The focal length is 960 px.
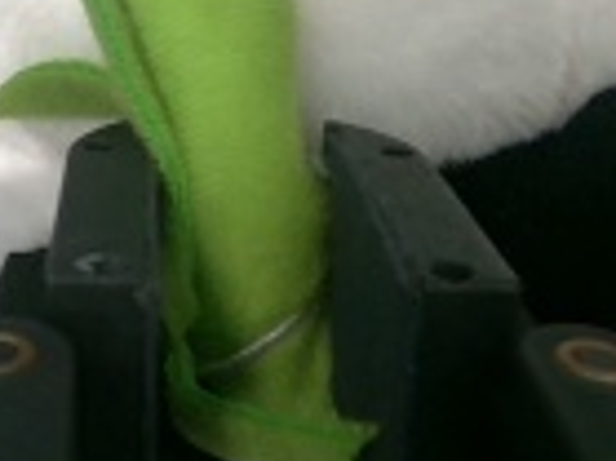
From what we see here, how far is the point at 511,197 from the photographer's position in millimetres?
114

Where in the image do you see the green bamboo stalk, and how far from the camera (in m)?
[223,130], 0.090 m

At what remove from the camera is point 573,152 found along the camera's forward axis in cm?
11.9

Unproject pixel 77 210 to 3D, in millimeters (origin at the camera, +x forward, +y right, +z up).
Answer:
(82, -20, 2)

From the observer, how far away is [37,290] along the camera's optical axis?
0.258ft

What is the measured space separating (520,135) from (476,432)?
5.1 cm

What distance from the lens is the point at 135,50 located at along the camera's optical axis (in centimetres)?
8.8

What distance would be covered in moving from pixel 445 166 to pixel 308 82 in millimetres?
25

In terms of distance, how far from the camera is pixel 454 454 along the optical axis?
8.2cm

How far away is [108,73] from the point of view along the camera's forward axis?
0.090m

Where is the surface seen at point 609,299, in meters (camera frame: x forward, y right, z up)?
(0.099, 0.028, -0.006)

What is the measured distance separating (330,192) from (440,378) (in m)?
0.025

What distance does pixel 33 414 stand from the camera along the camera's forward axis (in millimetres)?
63

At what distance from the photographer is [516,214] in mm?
104

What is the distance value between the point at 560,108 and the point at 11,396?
8.2 centimetres

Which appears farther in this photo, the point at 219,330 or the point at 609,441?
the point at 219,330

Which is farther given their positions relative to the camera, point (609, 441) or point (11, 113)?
point (11, 113)
